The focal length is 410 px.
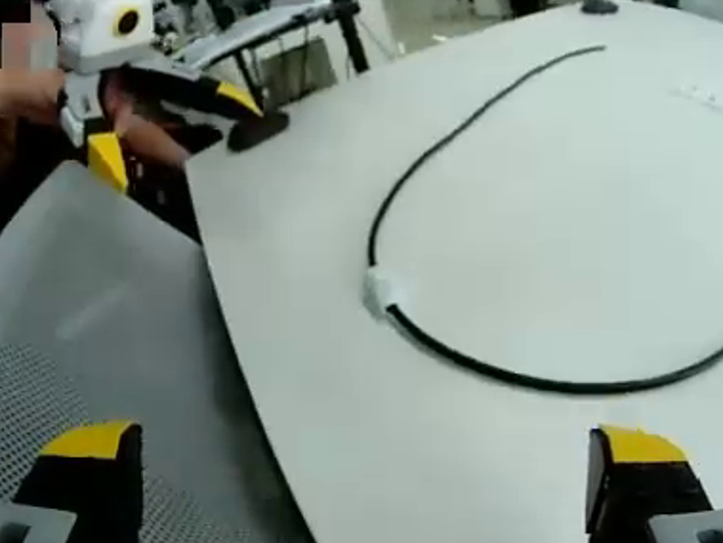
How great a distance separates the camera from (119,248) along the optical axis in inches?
11.86

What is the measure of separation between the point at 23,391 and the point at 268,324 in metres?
0.177

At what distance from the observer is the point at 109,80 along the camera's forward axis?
0.828ft

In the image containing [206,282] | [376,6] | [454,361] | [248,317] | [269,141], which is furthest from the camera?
[376,6]

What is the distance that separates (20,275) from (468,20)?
14.490ft

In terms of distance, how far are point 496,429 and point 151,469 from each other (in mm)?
190

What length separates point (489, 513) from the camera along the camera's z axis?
15.7 cm

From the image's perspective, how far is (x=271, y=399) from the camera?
23.8 centimetres

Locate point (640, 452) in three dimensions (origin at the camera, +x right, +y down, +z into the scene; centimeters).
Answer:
(6.6, 4.5, 7.2)

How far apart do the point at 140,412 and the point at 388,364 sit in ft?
0.519

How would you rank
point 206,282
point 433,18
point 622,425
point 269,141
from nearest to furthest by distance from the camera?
point 622,425
point 206,282
point 269,141
point 433,18

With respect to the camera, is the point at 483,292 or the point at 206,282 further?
the point at 206,282

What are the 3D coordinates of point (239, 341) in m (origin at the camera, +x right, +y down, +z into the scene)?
(-0.088, 0.052, 0.281)

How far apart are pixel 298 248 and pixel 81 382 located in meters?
0.206

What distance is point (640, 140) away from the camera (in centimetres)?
31.8

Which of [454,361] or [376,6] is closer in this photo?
[454,361]

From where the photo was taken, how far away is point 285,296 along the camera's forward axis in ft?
0.990

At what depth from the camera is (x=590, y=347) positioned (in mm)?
201

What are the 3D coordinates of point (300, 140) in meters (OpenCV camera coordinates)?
(-0.080, -0.173, 0.509)

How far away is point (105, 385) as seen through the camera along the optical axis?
0.687 feet

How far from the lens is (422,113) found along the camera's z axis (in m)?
0.472

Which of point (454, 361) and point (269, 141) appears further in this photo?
point (269, 141)

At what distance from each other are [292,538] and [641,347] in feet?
0.715
